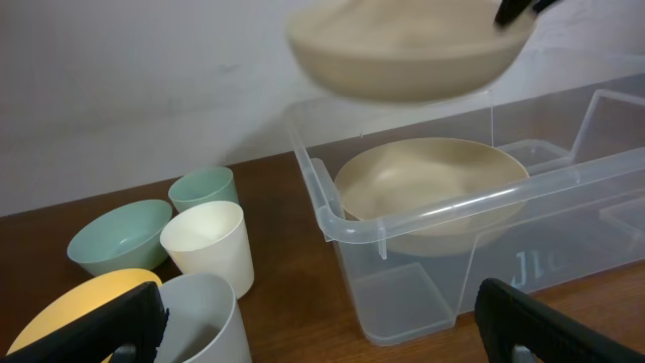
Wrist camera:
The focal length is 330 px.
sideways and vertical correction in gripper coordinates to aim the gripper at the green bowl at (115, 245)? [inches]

To line the gripper up with the green bowl at (115, 245) in its own frame, it should move 10.9 inches left and 7.6 inches down.

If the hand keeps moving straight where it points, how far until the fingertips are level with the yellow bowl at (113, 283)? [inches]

6.6 inches from the fingertips.

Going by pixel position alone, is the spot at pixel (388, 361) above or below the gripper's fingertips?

In the photo, the spot at pixel (388, 361) is below the gripper's fingertips.

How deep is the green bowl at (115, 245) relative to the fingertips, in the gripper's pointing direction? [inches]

I'd say 11.0 inches.

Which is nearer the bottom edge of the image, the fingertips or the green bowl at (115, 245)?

The fingertips are nearer the bottom of the image than the green bowl at (115, 245).

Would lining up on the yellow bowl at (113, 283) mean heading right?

no

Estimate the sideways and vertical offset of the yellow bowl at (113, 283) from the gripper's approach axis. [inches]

It's 8.0 inches left and 6.1 inches down in the gripper's frame.

